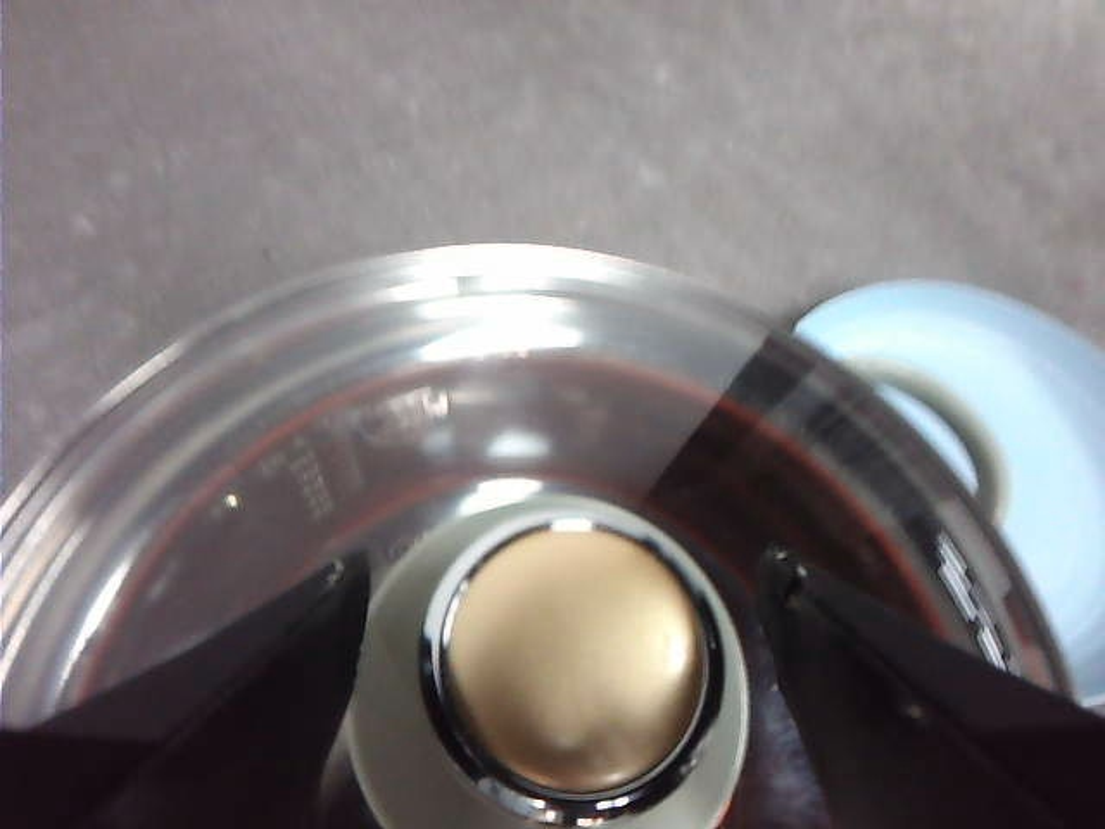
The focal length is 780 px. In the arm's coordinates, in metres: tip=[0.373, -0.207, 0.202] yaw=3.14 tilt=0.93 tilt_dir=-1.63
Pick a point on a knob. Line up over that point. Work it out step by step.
Knob: at (579, 665)
Going straight down, the gripper lands at: (564, 573)
Error right in the picture ≈ 0.002 m
Error up in the picture ≈ -0.016 m
Picture right, in the arm's axes = (cos(yaw), sin(yaw)) = (cos(3.14), sin(3.14)) = (-1.000, 0.002)
Picture up, in the arm's axes = (-sin(yaw), cos(yaw)) = (-0.002, -1.000)
Move = error right · picture right + error up · picture up = 0.002 · (-1.000, 0.002) + (-0.016) · (-0.002, -1.000) = (-0.002, 0.016) m
Goal = tip + move = (0.373, -0.207) + (-0.002, 0.016) = (0.371, -0.191) m
Length of the move = √((-0.002)² + 0.016²) = 0.016 m
Lined up before moving (within 0.02 m)? 0.016 < 0.02, so yes
